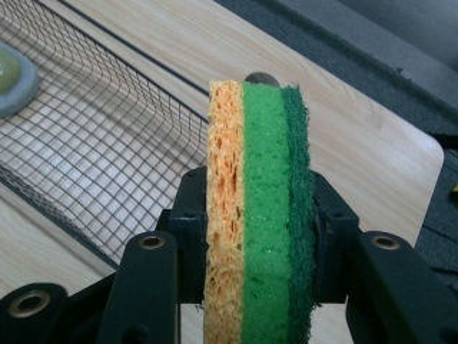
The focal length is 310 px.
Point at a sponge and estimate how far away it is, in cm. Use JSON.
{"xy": [259, 303], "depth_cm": 7.0}
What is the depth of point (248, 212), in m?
0.073
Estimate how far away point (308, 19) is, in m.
1.319
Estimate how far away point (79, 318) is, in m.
0.063
